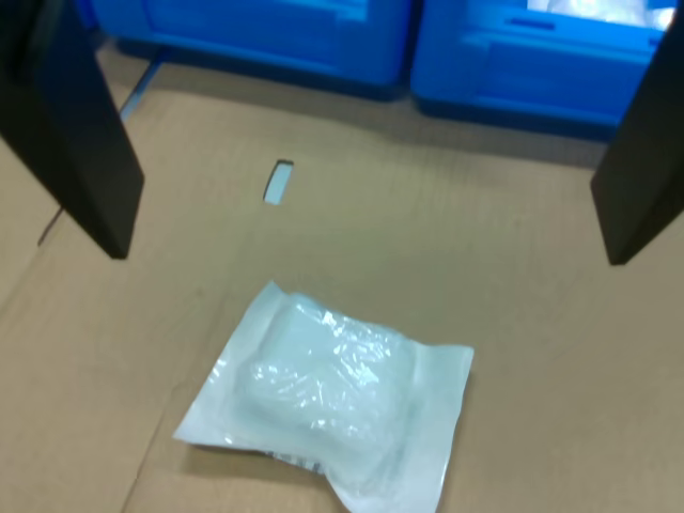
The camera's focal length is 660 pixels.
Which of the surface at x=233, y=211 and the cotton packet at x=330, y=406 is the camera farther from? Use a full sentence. Between the surface at x=233, y=211 and the cotton packet at x=330, y=406, the more distant from the lens is the surface at x=233, y=211.
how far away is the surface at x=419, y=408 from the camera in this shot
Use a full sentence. Relative to the camera, the surface at x=419, y=408 sits at a depth of 22.6 centimeters.
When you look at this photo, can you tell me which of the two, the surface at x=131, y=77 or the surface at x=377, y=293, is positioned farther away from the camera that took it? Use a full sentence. Of the surface at x=131, y=77 and the surface at x=377, y=293, the one with the larger depth is the surface at x=131, y=77.
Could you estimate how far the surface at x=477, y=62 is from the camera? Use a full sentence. The camera sees the surface at x=477, y=62 at a depth of 28.8 centimeters.
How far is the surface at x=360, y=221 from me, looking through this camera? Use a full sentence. Looking through the camera, the surface at x=360, y=221 is about 28.5 centimeters away.
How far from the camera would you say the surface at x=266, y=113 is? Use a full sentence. Seen from the camera, the surface at x=266, y=113 lies at a depth of 32.3 centimeters.
